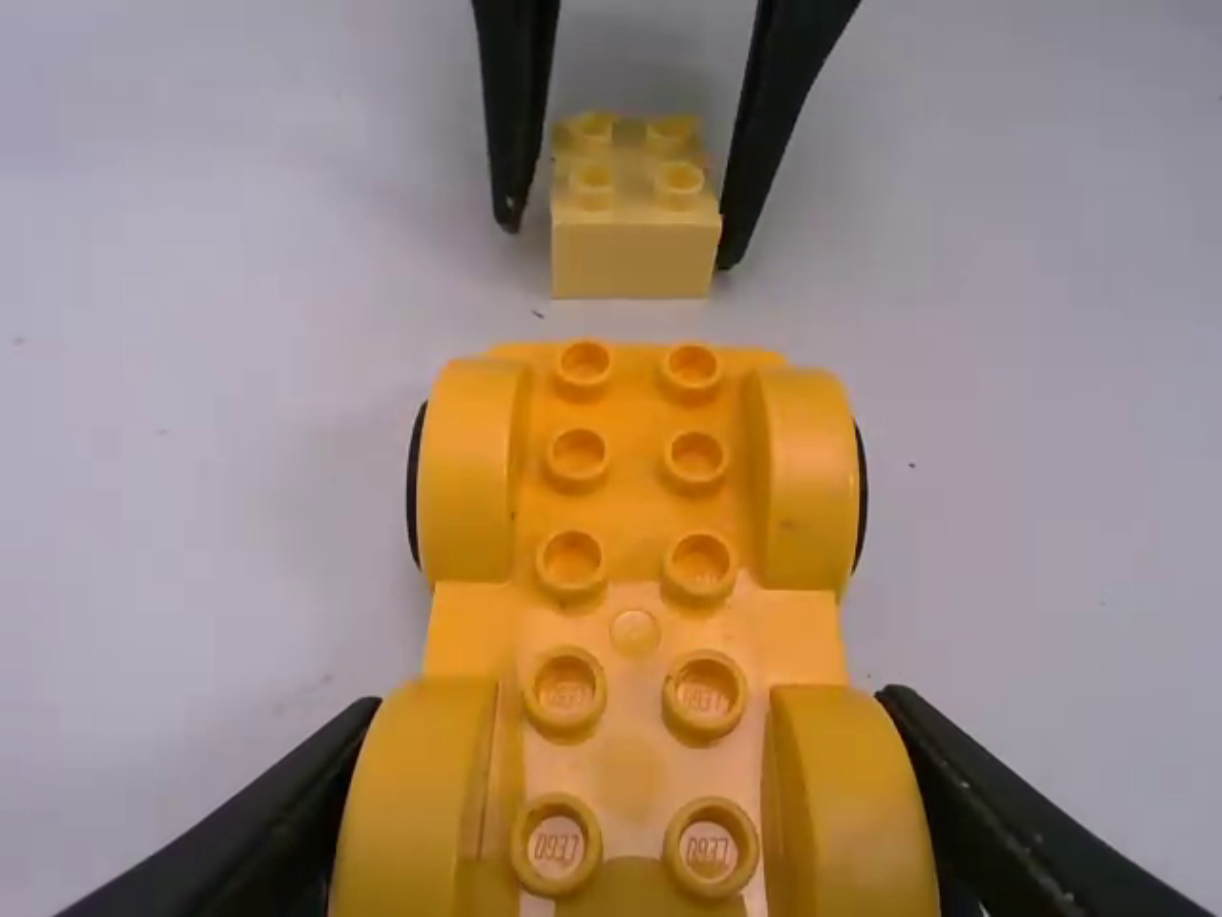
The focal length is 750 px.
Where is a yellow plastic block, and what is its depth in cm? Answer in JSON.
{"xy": [634, 205], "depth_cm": 13.8}
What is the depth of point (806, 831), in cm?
7.1
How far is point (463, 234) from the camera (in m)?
0.157
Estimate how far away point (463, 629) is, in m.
0.091
